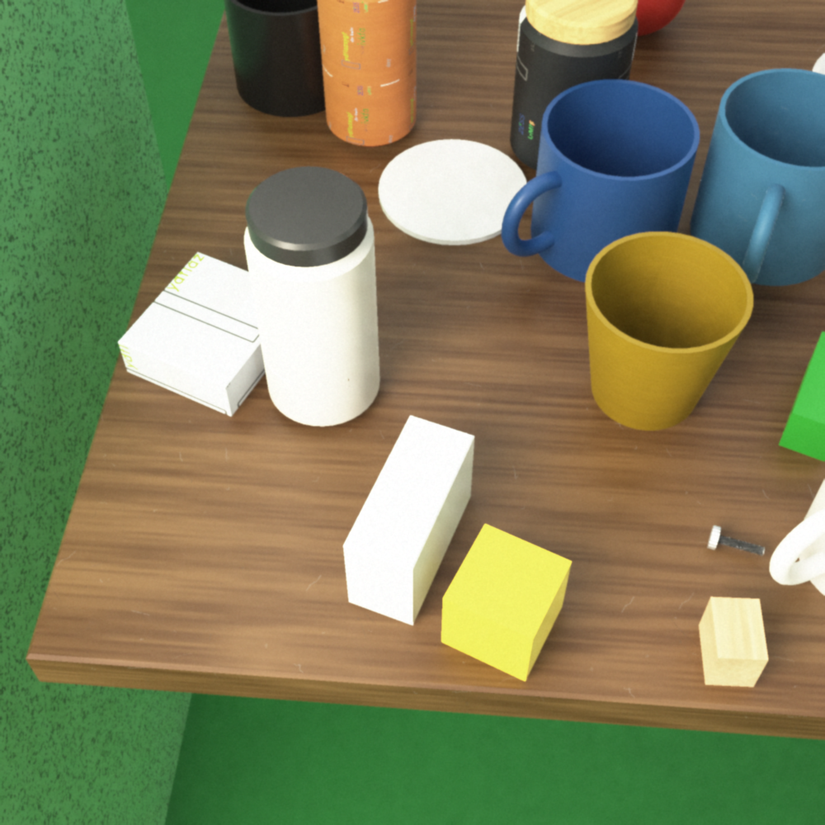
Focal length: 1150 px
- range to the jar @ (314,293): 543 mm.
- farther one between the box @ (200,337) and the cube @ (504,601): The box.
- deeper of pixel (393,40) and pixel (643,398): Pixel (393,40).
